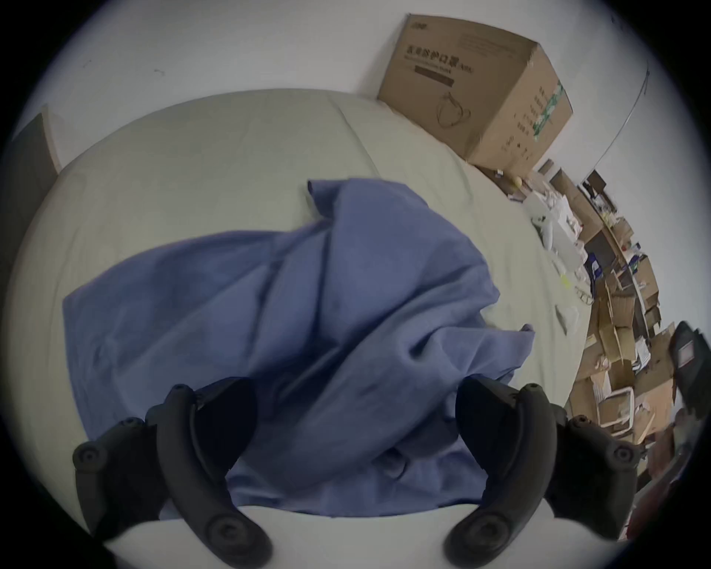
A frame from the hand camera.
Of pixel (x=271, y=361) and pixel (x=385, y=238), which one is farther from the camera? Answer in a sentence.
Of the two, pixel (x=385, y=238) and pixel (x=271, y=361), the farther is pixel (x=385, y=238).
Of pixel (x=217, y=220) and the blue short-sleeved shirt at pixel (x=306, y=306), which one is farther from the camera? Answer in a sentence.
Of the two, the blue short-sleeved shirt at pixel (x=306, y=306) and pixel (x=217, y=220), the farther is pixel (x=217, y=220).
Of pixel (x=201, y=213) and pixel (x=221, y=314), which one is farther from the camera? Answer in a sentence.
Of the two, pixel (x=221, y=314) and pixel (x=201, y=213), the farther is pixel (x=201, y=213).
